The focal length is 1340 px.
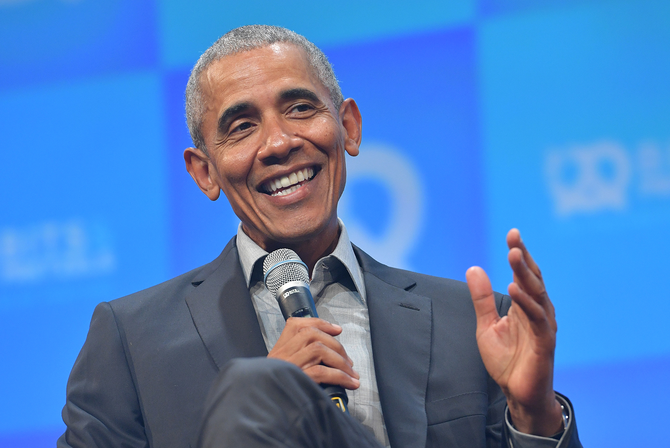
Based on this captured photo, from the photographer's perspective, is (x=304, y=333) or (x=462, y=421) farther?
(x=462, y=421)

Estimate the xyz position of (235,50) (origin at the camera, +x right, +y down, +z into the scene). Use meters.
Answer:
(-0.27, -0.48, 3.71)

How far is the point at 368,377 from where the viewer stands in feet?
11.5

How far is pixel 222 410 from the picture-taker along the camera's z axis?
7.20 ft

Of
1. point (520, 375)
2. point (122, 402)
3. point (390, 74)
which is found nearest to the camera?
point (520, 375)

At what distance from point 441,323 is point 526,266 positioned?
1.36 meters

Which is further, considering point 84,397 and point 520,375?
point 84,397

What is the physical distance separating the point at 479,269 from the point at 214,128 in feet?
3.95

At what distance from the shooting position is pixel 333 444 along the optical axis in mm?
2328

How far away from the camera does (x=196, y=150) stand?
12.8ft

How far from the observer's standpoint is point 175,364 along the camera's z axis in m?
3.37

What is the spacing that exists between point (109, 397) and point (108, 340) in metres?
0.20

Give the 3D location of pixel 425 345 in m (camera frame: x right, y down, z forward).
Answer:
(0.25, 0.33, 3.64)

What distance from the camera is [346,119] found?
4117 mm

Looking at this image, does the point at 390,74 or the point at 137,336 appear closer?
the point at 137,336

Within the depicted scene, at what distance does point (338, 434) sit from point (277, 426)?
0.56ft

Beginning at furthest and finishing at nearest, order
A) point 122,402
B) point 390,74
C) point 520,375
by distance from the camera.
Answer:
1. point 390,74
2. point 122,402
3. point 520,375

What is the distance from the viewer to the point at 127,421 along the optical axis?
3285mm

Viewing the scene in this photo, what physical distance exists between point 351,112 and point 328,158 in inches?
20.3

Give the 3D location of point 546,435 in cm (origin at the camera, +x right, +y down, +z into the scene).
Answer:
(45, 45, 282)

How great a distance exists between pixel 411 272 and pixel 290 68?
0.92 metres

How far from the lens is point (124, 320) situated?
355 centimetres

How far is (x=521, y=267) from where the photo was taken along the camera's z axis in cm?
245
